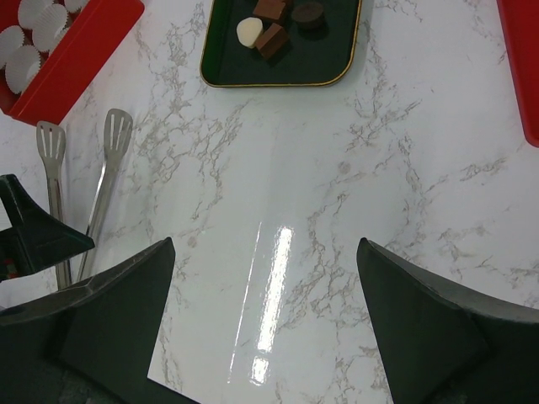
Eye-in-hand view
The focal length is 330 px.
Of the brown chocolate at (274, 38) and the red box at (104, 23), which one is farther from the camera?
the red box
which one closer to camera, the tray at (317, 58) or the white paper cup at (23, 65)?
the tray
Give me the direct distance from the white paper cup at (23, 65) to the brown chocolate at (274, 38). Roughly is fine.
~42 centimetres
